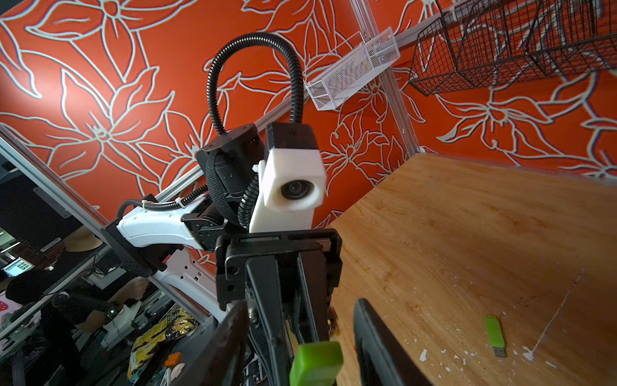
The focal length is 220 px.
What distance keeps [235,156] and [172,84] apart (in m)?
0.559

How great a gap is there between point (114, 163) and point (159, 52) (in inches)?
12.67

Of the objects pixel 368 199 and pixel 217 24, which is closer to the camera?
pixel 217 24

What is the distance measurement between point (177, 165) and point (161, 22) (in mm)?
359

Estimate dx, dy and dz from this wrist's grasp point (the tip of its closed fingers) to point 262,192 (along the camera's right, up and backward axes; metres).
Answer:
(-0.030, 0.048, -0.067)

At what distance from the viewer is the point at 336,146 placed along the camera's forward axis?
2.675 ft

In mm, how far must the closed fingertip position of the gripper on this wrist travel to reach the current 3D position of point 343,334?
462

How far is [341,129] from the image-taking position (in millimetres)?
805

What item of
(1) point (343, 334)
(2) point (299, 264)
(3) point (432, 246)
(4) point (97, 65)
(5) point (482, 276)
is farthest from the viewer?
(4) point (97, 65)

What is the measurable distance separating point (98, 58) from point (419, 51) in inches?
34.49

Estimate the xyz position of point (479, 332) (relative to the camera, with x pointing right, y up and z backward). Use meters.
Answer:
(0.294, -0.222, -0.356)

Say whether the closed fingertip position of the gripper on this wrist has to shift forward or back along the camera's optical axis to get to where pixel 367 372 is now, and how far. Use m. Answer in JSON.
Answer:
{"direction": "back", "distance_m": 0.018}

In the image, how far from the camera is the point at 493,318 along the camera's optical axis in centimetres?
35.5

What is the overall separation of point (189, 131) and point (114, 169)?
233 millimetres

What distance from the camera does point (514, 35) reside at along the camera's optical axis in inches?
16.83

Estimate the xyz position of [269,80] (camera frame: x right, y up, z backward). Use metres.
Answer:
(-0.105, 0.320, -0.689)

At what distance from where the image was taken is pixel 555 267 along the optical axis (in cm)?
36.5

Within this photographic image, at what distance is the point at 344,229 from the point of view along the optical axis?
2.450 feet

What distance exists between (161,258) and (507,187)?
2.637 ft

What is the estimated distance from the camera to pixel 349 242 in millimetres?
686

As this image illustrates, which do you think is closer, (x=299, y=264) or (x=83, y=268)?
(x=299, y=264)

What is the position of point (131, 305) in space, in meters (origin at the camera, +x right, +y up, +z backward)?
(-0.924, -0.590, -1.167)

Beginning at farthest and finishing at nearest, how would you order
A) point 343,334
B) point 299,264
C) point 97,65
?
point 97,65 → point 343,334 → point 299,264

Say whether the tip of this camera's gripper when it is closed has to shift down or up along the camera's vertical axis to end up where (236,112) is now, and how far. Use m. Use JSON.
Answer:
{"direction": "up", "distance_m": 0.275}

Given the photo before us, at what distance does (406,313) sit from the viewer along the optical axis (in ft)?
1.443

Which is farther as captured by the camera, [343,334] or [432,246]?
[432,246]

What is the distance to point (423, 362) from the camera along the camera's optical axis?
36.6cm
